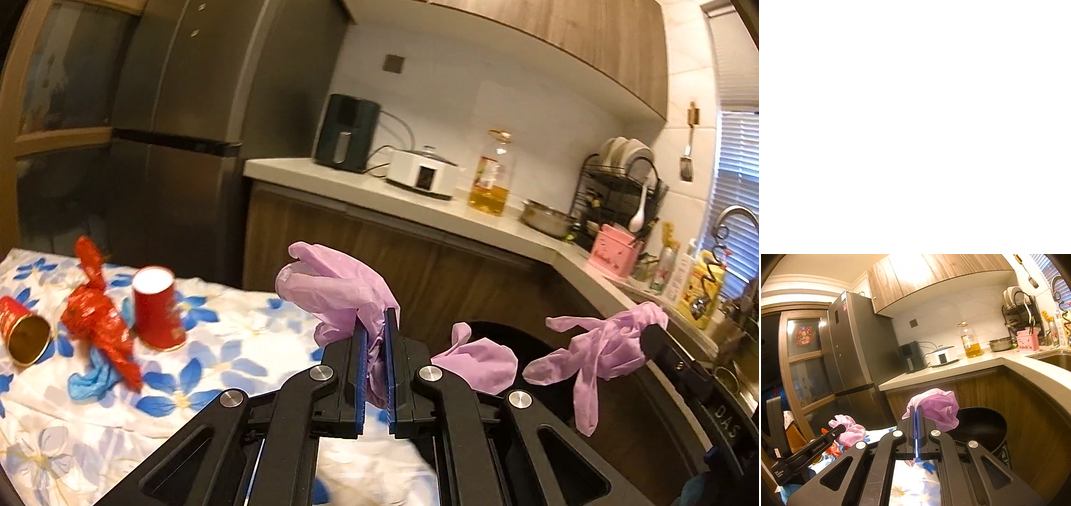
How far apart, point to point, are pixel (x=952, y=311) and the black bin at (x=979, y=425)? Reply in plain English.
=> It's about 121.6 centimeters.
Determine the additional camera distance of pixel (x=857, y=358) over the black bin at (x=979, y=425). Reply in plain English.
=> 53.6 centimeters behind.
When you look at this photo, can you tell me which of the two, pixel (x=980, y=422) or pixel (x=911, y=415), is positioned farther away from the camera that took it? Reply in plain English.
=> Probably pixel (x=980, y=422).
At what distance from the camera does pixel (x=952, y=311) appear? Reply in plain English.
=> About 111.5 centimeters from the camera.
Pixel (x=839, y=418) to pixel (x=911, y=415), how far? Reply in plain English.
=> Somewhere around 19.7 centimeters.
